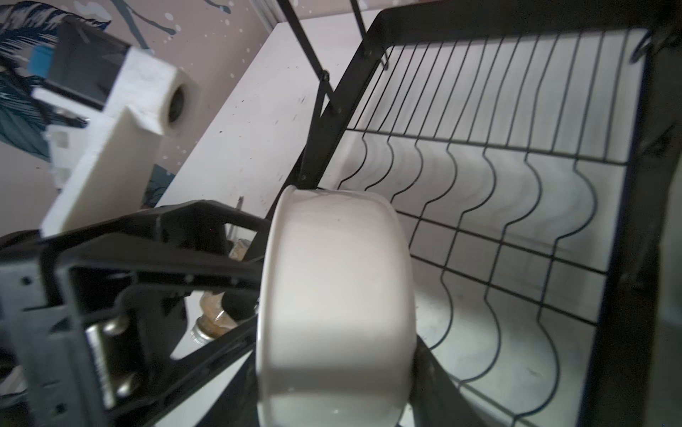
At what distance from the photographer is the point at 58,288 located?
7.3 centimetres

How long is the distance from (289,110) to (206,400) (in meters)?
0.427

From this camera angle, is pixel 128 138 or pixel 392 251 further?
pixel 128 138

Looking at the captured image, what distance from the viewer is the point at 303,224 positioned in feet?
0.287

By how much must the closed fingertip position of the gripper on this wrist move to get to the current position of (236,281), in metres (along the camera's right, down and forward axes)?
(-0.040, -0.024, 0.002)

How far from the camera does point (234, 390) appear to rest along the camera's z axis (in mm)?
67

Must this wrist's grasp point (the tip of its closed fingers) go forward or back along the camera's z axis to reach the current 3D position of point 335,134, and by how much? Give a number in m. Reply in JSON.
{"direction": "forward", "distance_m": 0.215}

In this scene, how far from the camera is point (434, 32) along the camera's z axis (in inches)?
12.60

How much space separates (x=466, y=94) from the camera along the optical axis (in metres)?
0.284

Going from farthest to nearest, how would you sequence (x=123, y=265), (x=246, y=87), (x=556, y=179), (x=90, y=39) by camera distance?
(x=246, y=87), (x=556, y=179), (x=90, y=39), (x=123, y=265)

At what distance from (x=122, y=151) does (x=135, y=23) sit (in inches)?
21.69

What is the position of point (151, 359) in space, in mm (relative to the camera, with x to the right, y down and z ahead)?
(-71, 52, 90)

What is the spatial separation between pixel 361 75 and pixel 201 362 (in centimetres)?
33.9

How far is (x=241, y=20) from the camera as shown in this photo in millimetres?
610

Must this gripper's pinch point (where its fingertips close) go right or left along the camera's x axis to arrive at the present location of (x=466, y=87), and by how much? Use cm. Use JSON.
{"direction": "right", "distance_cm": 15.4}

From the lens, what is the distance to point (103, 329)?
78mm

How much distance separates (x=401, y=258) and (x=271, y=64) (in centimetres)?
59.7

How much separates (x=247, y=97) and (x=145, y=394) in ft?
1.828

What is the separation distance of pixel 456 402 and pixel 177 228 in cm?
15.5

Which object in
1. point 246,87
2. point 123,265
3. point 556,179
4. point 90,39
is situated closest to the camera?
point 123,265

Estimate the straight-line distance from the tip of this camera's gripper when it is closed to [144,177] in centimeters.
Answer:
12.7

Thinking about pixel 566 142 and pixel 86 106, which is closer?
pixel 86 106

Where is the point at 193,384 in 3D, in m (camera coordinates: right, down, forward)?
(-0.055, 0.062, 0.091)

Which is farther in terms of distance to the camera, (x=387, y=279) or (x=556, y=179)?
(x=556, y=179)

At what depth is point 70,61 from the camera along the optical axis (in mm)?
98

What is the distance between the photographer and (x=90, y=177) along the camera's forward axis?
0.102 m

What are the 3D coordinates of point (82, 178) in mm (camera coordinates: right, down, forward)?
(-108, -12, 100)
